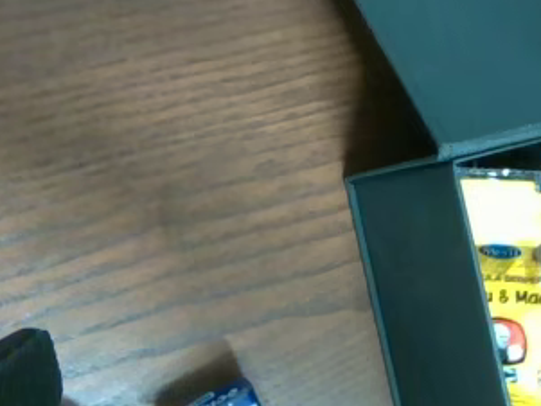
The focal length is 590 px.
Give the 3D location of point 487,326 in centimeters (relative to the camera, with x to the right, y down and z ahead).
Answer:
(7.7, 4.4, 20.5)

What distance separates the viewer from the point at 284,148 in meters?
0.264

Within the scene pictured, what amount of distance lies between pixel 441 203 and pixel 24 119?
0.536 feet

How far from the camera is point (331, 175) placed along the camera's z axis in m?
0.270

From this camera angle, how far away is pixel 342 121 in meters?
0.273

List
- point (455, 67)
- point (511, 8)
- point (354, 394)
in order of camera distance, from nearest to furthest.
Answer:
1. point (455, 67)
2. point (511, 8)
3. point (354, 394)

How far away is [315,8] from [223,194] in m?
0.099

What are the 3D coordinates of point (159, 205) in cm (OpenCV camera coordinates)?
(-4.5, 0.1, 24.6)

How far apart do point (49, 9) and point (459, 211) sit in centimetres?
17.9

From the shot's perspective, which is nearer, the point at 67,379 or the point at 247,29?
the point at 67,379

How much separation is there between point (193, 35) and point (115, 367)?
14.1cm

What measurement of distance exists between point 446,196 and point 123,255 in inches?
5.08

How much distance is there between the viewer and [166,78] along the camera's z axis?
0.816 feet

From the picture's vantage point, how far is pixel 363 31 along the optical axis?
0.278 metres

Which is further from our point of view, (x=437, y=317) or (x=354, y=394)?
(x=354, y=394)

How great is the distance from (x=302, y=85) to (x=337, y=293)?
97 mm

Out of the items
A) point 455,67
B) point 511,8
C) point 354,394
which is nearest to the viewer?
point 455,67

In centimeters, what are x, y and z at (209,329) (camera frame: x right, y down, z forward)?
(-2.5, 5.2, 25.1)

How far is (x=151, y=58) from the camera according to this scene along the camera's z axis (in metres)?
0.247

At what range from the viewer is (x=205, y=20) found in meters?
0.255

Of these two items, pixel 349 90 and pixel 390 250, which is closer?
pixel 390 250

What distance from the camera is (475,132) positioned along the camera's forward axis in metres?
0.206

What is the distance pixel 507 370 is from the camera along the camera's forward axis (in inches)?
8.99
